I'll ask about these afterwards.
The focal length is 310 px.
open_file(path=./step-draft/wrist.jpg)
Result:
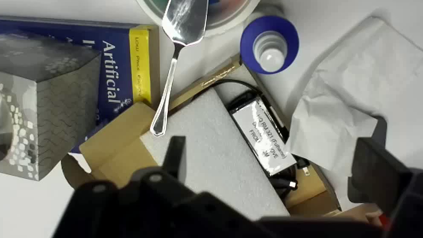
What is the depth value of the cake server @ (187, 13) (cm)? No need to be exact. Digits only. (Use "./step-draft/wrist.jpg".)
33
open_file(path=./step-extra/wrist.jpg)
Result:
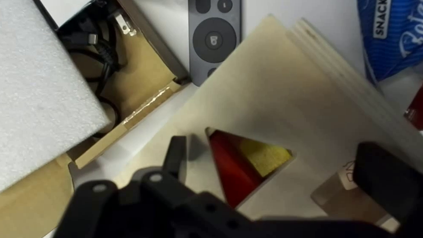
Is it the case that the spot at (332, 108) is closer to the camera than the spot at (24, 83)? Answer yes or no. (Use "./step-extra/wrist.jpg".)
Yes
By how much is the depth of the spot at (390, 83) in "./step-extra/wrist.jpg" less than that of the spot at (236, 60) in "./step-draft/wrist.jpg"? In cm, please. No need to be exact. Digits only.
13
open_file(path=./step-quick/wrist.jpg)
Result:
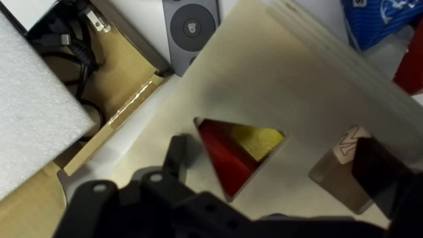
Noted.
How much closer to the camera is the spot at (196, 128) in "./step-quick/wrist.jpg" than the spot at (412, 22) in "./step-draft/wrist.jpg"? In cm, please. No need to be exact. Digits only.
21
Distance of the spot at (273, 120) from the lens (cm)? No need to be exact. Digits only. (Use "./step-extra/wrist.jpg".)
15
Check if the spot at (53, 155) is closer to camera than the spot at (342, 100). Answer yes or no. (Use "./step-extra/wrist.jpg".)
No
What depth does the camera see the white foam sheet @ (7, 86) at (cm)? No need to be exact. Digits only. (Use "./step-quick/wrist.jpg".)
24
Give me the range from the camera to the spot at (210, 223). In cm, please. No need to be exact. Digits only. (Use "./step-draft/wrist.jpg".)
9
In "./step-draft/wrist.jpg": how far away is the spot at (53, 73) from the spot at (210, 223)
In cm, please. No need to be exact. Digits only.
26
